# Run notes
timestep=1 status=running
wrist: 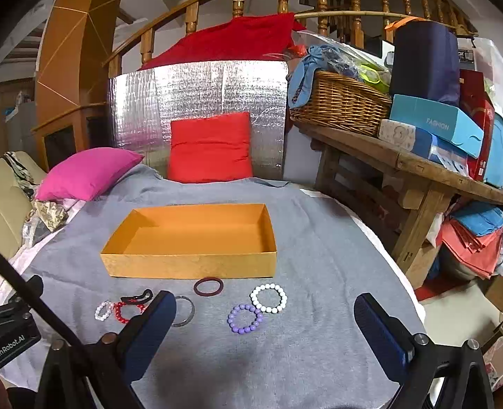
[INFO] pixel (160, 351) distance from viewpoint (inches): 9.7
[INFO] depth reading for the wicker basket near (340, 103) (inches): 26.5
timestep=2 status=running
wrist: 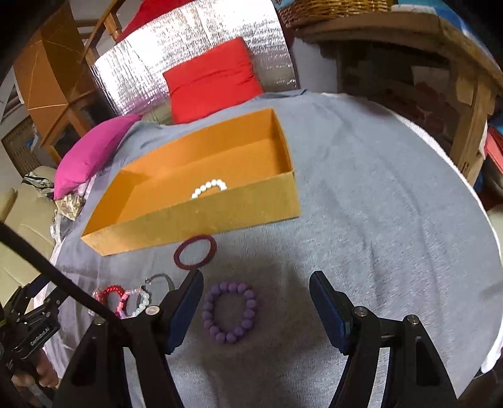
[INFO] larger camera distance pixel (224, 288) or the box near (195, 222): box near (195, 222)
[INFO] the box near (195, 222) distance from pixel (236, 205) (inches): 2.2
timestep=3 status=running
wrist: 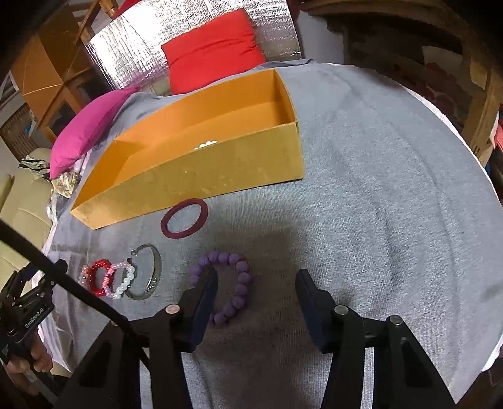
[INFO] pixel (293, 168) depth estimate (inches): 6.6
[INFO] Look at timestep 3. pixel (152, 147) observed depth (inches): 13.2
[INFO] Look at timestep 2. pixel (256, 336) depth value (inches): 5.7
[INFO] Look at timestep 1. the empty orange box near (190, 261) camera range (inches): 14.5
